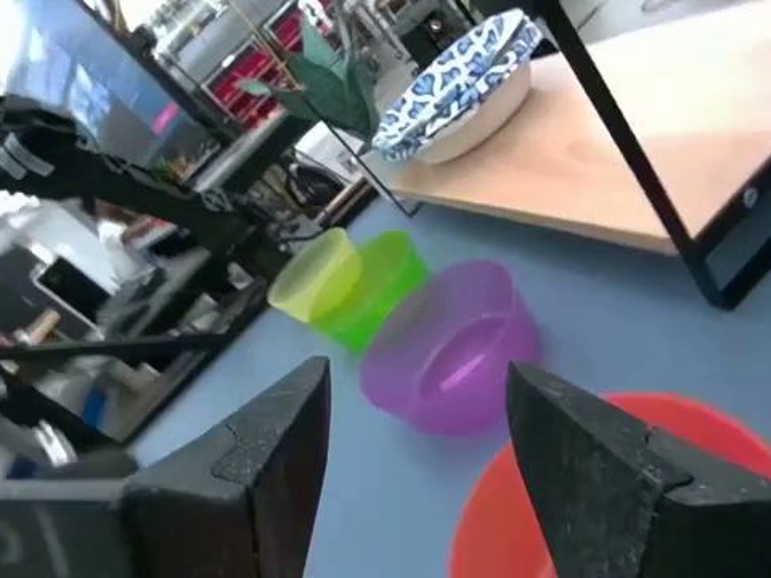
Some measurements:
jaw alignment to the small red plastic bowl at (500, 548): 2 inches right; 4 inches down.
the purple bowl at (460, 328) left-right relation to gripper: Right.
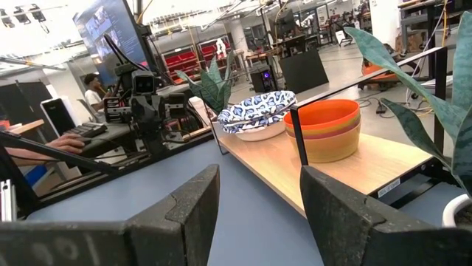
jaw alignment to the white plant pot at (461, 202): 7 inches right; 3 inches down.
